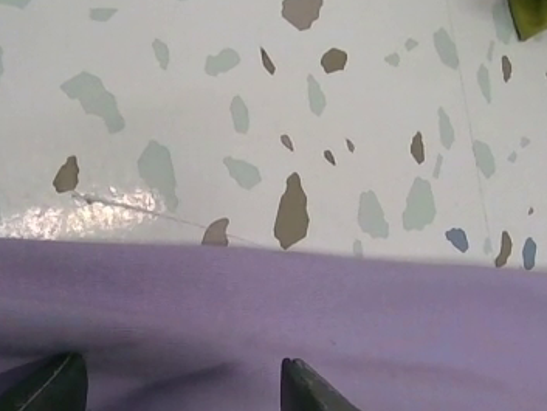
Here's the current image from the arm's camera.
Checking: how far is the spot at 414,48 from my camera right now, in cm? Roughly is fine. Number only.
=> 25
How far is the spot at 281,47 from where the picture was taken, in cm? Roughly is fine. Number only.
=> 21
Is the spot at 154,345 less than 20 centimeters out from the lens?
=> yes
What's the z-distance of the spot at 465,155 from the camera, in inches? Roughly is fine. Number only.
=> 11
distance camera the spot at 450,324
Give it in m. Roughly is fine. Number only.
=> 0.24
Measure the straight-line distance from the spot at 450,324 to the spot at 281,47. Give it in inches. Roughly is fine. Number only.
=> 5
